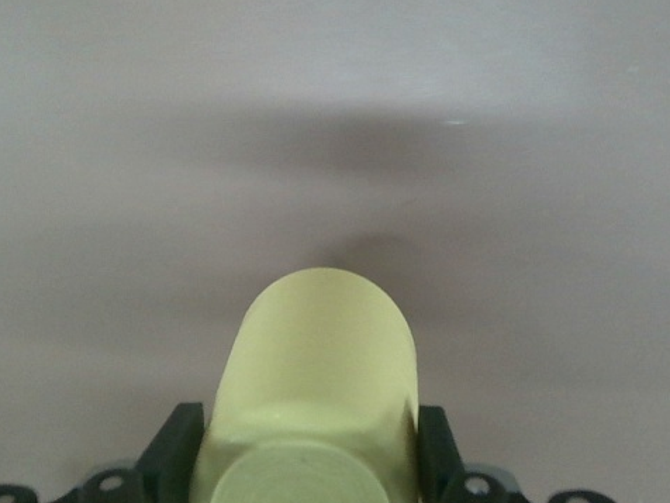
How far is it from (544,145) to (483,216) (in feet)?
0.160

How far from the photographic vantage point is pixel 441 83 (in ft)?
0.925

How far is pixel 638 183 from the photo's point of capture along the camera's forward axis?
0.285 meters

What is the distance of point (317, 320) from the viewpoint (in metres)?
0.172

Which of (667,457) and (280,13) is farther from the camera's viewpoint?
(667,457)

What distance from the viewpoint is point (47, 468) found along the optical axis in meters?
0.370

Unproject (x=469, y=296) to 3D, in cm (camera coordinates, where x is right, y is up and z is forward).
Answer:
(7.7, -2.6, 31.0)

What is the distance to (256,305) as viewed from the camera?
206 mm

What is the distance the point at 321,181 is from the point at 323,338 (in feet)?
0.505

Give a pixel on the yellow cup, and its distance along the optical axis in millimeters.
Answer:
[313, 436], 129 millimeters

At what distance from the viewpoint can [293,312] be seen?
18.0 cm

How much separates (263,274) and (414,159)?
0.108m

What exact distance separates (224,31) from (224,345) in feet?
0.591

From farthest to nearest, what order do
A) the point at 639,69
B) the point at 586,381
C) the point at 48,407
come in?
the point at 48,407, the point at 586,381, the point at 639,69

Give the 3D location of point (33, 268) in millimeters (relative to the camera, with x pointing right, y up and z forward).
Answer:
(-182, -10, 333)

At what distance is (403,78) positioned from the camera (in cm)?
28.3

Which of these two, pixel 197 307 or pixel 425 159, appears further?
pixel 197 307

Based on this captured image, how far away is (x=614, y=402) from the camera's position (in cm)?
31.8
